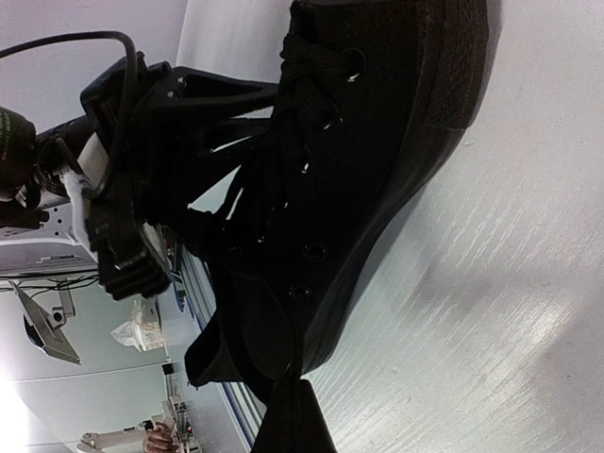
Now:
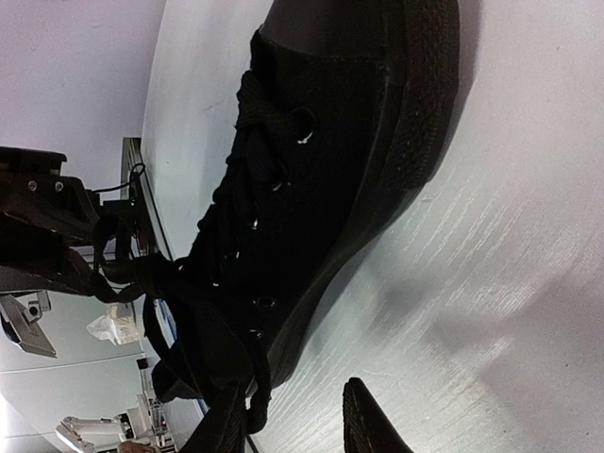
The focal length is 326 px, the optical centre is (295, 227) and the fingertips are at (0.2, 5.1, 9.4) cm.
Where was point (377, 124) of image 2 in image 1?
[421, 59]
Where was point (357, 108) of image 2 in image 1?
[402, 44]
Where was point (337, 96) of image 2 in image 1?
[383, 34]
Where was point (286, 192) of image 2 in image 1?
[338, 127]
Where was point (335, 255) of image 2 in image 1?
[385, 200]
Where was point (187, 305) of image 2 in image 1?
[225, 270]
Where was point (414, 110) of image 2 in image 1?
[454, 48]
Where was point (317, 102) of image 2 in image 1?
[365, 41]
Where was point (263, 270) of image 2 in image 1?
[314, 216]
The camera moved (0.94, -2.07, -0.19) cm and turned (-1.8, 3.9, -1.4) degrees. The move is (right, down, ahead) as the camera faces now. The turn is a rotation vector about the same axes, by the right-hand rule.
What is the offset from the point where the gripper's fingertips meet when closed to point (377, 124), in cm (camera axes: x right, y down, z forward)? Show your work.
In image 1: (421, 59)
Lens distortion: too large to triangulate
Estimated depth ≈ 7.8 cm
Right of the camera ≈ 2.1 cm
Down from the camera ≈ -2.6 cm
Offset = (right, down, depth) - fingertips = (2.1, -2.6, 7.8) - (0.2, 5.1, 9.4) = (1.9, -7.7, -1.6) cm
Between the fingers? no
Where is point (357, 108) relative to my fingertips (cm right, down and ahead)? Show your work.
In image 1: (402, 44)
Lens distortion: too large to triangulate
Estimated depth ≈ 7.6 cm
Right of the camera ≈ 1.5 cm
Down from the camera ≈ -3.0 cm
Offset = (right, down, depth) - fingertips = (1.5, -3.0, 7.6) - (0.2, 5.1, 9.4) = (1.3, -8.1, -1.8) cm
Between the fingers? no
